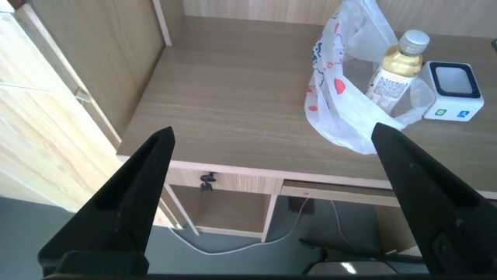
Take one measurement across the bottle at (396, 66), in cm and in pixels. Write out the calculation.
True size: about 5.9 cm
Edges: (383, 57), (413, 78)
Size in pixels = sqrt((413 - 383)^2 + (78 - 57)^2) = 37 px
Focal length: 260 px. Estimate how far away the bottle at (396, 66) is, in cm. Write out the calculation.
Depth = focal length * true size / size in pixels = 260 * 5.9 / 37 = 41.5 cm
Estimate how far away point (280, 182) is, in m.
0.528
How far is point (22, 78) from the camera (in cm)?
38.3
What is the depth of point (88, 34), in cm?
39.7
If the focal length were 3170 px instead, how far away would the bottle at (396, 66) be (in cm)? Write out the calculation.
Depth = focal length * true size / size in pixels = 3170 * 5.9 / 37 = 505.5 cm
